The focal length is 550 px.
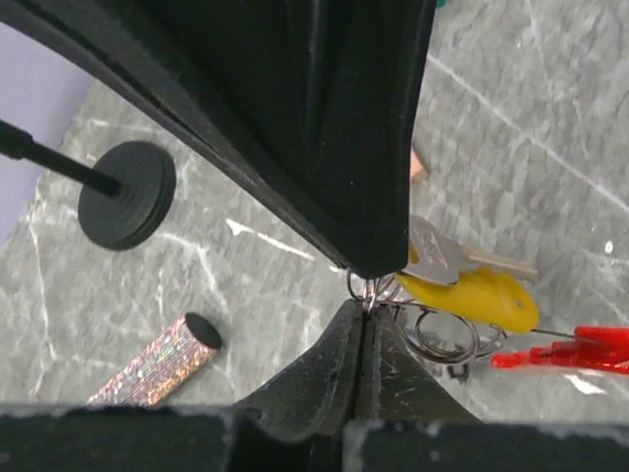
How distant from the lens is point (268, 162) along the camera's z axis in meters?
0.10

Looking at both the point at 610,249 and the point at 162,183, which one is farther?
the point at 162,183

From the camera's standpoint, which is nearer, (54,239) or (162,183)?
(162,183)

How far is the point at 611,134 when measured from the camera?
34.5 centimetres

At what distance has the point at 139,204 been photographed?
53.2cm

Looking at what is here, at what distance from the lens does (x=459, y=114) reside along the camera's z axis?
409 millimetres

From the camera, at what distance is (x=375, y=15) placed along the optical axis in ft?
0.33

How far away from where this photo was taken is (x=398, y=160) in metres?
0.11

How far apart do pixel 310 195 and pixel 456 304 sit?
5.8 cm

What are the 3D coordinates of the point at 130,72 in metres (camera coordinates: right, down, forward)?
(-0.026, -0.024, 0.084)

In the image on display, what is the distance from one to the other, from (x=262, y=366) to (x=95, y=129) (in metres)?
0.35

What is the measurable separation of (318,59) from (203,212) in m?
0.43

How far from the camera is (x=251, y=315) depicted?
1.472ft

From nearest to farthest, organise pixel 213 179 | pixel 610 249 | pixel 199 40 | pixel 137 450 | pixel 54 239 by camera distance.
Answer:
pixel 137 450
pixel 199 40
pixel 610 249
pixel 213 179
pixel 54 239

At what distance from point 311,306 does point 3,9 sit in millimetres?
351

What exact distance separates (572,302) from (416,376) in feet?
0.91

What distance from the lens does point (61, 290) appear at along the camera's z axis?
1.882ft

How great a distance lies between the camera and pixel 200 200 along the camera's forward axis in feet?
1.70

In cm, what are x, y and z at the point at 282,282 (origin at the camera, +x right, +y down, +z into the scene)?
(-2.4, 3.7, 44.4)

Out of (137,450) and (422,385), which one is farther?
(422,385)

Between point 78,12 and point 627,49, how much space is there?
389 mm

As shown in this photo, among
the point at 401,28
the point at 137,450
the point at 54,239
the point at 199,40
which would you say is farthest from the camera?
the point at 54,239

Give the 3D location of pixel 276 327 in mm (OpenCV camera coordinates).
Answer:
(-28, 71, 434)
